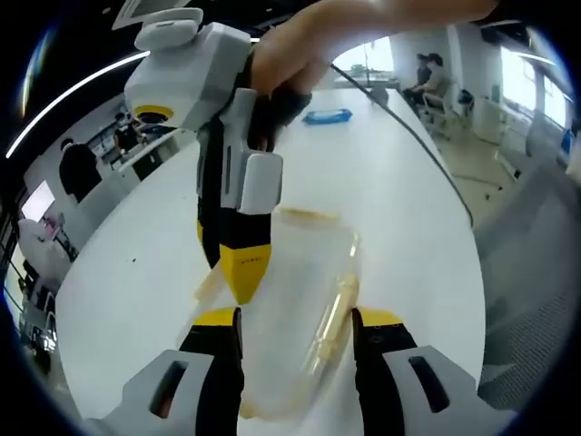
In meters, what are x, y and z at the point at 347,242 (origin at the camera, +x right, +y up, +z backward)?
(0.065, -0.030, -0.240)

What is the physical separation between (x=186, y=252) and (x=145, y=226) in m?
0.235

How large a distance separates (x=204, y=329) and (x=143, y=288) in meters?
0.292

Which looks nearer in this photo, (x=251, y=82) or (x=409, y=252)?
(x=251, y=82)

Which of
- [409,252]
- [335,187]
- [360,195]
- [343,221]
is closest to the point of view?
[409,252]

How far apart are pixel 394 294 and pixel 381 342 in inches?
5.14

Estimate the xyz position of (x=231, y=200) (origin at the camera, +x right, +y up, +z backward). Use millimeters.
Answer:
(-34, 10, -99)

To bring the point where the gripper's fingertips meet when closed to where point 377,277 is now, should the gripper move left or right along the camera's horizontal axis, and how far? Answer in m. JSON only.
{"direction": "right", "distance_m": 0.093}

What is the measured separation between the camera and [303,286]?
8.19 inches

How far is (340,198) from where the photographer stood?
30.6 cm

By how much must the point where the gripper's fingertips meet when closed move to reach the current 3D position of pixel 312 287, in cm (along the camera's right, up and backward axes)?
(2.1, -2.5, -8.1)

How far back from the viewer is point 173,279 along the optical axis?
25.0cm

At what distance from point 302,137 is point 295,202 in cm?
31.9

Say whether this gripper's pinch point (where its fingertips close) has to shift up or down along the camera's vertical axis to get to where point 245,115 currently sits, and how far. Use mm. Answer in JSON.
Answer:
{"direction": "up", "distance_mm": 104}

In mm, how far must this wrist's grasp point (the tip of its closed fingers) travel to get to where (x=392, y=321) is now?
68

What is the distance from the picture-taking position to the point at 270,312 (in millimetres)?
192

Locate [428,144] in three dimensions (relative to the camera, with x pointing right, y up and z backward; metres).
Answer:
(0.354, 0.198, -0.397)

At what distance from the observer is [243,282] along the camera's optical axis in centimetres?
11.3

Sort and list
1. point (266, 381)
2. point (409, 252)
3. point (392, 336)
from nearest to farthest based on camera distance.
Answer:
point (392, 336) < point (266, 381) < point (409, 252)

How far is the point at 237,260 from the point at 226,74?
0.103m

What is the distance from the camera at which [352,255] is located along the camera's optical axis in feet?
0.735

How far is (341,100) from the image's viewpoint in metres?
0.965

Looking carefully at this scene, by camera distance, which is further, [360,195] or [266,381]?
[360,195]

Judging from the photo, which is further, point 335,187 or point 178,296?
point 335,187

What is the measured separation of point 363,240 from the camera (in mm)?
237

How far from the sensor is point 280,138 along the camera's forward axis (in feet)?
1.933

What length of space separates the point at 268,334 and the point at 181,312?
13.0 cm
